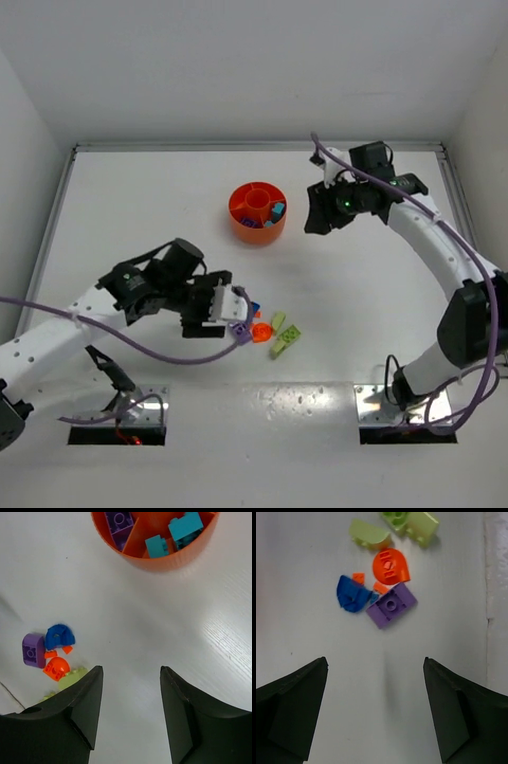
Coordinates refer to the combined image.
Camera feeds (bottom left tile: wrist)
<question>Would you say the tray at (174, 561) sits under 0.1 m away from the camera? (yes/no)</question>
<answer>no</answer>
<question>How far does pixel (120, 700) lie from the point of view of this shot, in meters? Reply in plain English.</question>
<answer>The camera is separated from pixel (120, 700) by 0.36 m.</answer>
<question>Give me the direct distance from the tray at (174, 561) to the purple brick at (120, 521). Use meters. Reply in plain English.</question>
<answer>The direct distance between the tray at (174, 561) and the purple brick at (120, 521) works out to 0.09 m.</answer>
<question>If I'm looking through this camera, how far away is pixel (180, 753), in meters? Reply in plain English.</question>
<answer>The range from the camera to pixel (180, 753) is 0.08 m.</answer>
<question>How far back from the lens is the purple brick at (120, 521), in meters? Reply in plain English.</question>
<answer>The image puts the purple brick at (120, 521) at a depth of 0.26 m.</answer>
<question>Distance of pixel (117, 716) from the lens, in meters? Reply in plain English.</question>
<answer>The depth of pixel (117, 716) is 0.36 m.</answer>
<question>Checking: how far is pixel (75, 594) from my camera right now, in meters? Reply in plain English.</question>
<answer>The estimated depth of pixel (75, 594) from the camera is 0.36 m.</answer>
